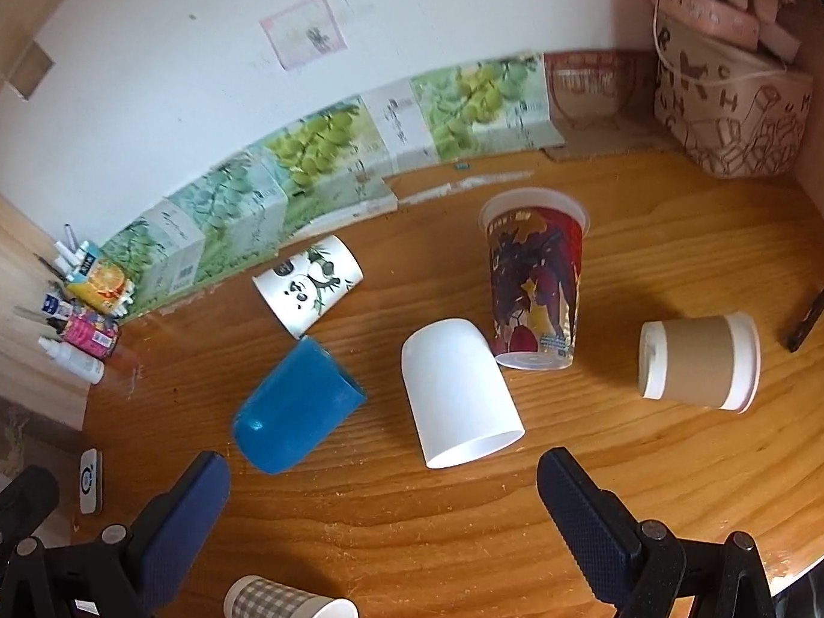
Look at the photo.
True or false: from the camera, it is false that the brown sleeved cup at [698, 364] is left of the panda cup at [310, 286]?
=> true
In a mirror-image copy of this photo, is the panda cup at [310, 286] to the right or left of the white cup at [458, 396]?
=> right
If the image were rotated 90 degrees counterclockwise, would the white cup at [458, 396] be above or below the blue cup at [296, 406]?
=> above
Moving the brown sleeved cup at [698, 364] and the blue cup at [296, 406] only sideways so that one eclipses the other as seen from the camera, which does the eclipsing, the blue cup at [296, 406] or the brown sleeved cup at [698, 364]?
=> the brown sleeved cup
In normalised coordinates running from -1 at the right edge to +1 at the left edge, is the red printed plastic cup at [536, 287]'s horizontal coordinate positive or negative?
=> negative
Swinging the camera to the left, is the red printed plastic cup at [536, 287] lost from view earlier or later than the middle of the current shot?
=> earlier
